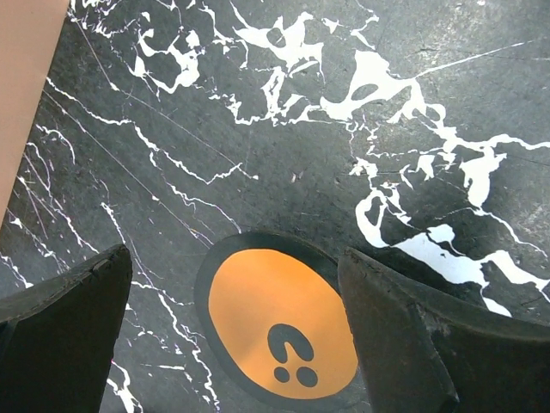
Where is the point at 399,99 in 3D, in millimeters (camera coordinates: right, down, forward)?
(45, -39, 139)

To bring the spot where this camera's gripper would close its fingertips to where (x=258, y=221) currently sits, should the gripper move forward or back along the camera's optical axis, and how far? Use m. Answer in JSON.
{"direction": "forward", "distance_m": 0.020}

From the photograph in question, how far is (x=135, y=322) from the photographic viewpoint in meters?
0.207

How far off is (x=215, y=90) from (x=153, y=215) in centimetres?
7.2

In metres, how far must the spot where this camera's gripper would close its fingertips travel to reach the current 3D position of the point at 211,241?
0.034

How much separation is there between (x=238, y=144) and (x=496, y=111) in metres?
0.097

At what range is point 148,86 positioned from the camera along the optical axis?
181 millimetres

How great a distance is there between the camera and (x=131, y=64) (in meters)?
0.183

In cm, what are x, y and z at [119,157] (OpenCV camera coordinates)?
(-8.5, -2.6, 19.5)

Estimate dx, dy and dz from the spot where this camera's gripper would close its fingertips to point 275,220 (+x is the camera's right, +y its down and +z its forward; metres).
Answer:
(0.017, -0.013, 0.016)

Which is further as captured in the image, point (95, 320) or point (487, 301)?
point (487, 301)

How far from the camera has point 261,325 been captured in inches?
6.78

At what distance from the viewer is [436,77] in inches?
5.28

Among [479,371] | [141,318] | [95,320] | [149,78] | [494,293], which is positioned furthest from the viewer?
[141,318]

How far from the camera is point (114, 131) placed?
193 mm

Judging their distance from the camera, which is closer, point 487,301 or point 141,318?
point 487,301

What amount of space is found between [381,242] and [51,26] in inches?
8.01

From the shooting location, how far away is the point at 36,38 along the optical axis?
0.189 meters

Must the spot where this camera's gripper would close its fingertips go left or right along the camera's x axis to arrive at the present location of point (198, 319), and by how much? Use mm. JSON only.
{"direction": "left", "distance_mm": 23}

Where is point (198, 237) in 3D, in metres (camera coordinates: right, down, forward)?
(-0.038, 0.016, 0.182)

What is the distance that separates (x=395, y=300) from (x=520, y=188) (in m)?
0.065

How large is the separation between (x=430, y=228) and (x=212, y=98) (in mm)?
106

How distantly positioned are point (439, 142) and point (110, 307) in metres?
0.128

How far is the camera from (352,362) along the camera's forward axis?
0.159m

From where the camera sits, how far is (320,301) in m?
0.160

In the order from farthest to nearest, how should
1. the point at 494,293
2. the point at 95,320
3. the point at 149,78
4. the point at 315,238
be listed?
the point at 149,78, the point at 315,238, the point at 494,293, the point at 95,320

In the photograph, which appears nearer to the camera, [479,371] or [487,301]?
[479,371]
